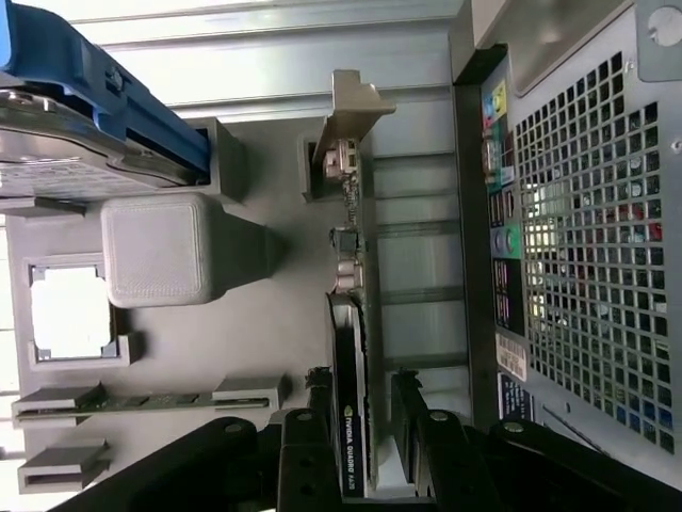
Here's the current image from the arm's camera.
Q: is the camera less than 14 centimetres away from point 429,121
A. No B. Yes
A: A
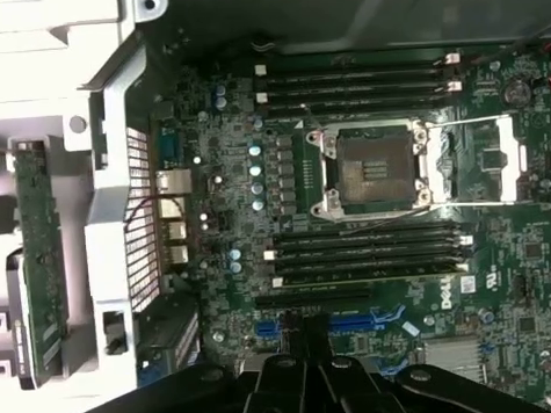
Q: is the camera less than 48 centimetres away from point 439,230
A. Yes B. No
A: A
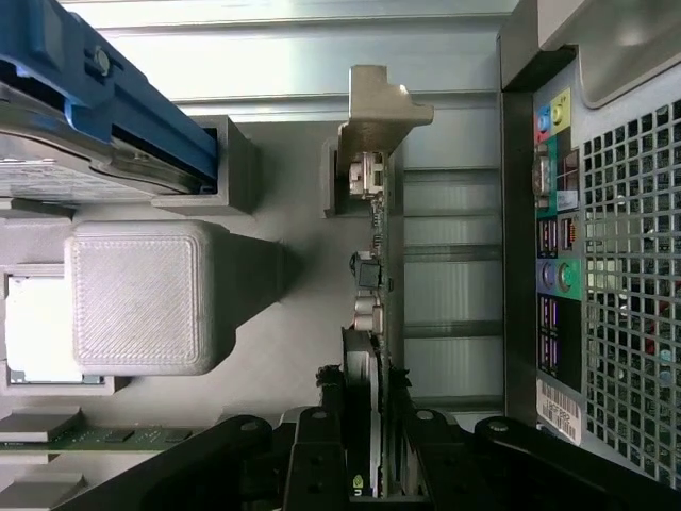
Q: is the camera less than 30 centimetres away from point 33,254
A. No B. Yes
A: B
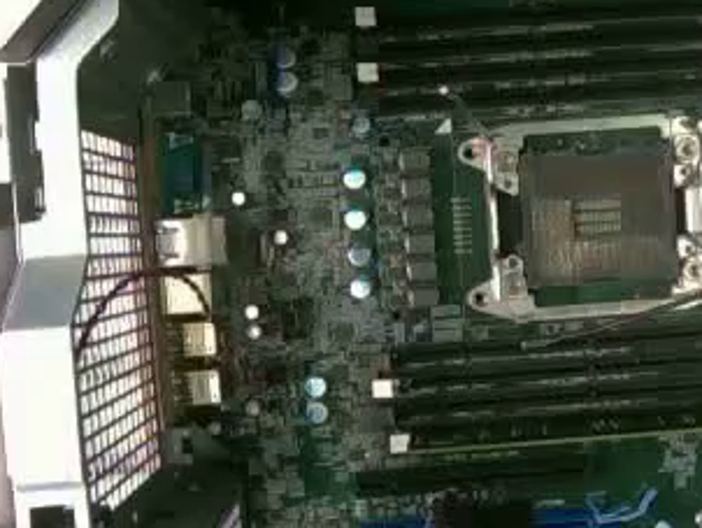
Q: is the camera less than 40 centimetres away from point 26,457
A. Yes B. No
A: A
